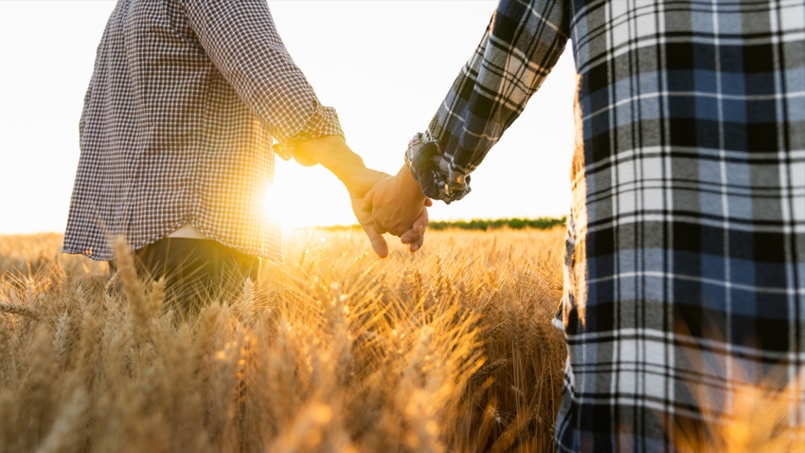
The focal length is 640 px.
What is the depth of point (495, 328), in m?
1.342
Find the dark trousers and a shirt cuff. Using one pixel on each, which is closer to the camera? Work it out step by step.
Dark trousers: at (195, 270), depth ≈ 142.1 cm
Shirt cuff: at (435, 170), depth ≈ 124.7 cm
Comparison: 124.7 < 142.1
Answer: shirt cuff
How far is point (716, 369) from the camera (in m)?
0.738
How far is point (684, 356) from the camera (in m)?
0.745
